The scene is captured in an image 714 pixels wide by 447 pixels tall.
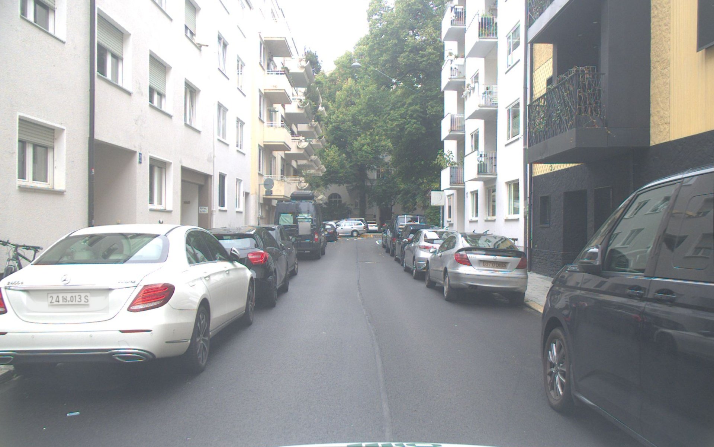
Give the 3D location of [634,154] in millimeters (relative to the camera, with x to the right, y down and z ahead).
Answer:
(5600, -1285, 12373)

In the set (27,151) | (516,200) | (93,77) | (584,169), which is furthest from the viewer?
(516,200)

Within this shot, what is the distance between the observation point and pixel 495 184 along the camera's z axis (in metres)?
24.7

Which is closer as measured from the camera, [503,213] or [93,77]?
[93,77]

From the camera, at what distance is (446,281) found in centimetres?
1331

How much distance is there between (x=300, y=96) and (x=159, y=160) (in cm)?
3479

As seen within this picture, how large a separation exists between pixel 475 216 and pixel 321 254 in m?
8.42

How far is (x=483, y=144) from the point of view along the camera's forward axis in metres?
27.0

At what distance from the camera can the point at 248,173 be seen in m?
30.6

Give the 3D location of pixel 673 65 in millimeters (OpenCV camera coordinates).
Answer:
(5780, -2730, 11175)

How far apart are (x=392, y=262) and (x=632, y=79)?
13673mm

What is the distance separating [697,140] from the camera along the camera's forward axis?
10.4 meters

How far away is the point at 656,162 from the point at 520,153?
9.44 metres

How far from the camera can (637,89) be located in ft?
38.9

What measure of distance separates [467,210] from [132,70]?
19207 millimetres

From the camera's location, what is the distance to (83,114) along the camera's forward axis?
12.7 metres

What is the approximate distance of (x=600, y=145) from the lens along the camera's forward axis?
11912mm

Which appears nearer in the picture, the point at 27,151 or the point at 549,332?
the point at 549,332

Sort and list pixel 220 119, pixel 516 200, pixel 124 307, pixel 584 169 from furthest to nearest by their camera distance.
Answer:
pixel 220 119 > pixel 516 200 > pixel 584 169 > pixel 124 307

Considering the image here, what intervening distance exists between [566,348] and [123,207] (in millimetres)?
13390

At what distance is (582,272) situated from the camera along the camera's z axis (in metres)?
4.94

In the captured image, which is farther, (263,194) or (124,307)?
(263,194)

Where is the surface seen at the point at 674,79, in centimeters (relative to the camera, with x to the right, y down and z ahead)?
(577, -247, 1114)
